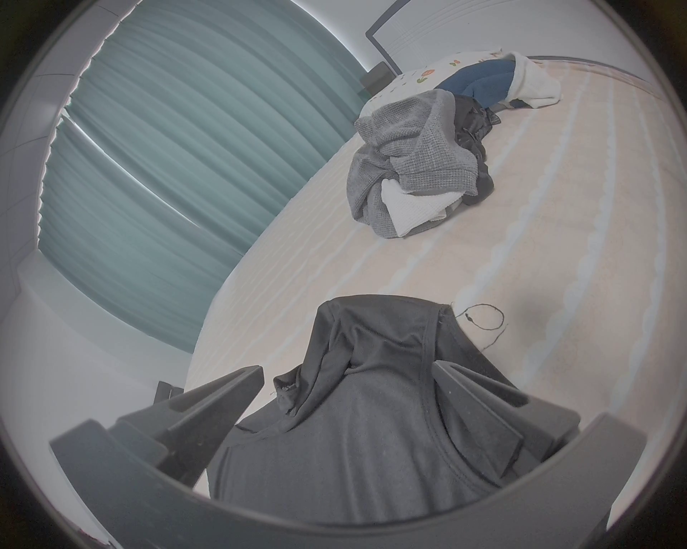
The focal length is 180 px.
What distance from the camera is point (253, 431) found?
0.22m

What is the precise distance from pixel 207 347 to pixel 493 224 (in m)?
0.99

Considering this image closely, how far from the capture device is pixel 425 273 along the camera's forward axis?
190 mm

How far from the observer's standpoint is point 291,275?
42.4 centimetres

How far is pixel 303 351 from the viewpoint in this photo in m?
0.25

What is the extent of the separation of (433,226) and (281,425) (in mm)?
320

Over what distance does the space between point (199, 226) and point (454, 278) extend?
1.63 m

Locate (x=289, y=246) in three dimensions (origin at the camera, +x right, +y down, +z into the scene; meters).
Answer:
(-0.163, -0.085, 0.548)

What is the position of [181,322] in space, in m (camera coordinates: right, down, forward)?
(-1.729, 0.518, 1.554)

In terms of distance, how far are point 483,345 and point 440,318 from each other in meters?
0.04

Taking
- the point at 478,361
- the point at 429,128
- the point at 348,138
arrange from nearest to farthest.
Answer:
the point at 478,361 → the point at 429,128 → the point at 348,138

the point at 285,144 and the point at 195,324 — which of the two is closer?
the point at 285,144

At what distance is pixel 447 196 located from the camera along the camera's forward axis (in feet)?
0.57

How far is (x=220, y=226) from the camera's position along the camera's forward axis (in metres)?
1.24

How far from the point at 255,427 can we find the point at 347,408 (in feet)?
0.61

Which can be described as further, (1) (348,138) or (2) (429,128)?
(1) (348,138)

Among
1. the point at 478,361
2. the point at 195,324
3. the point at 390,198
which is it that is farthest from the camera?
the point at 195,324

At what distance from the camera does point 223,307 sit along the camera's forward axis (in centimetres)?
81.1

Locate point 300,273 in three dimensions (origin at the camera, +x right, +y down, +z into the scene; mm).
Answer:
(-93, -2, 395)

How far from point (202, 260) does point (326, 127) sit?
1435 mm

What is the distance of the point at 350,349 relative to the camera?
18.2 cm

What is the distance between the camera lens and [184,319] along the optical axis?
5.068 feet

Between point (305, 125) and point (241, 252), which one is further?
point (241, 252)
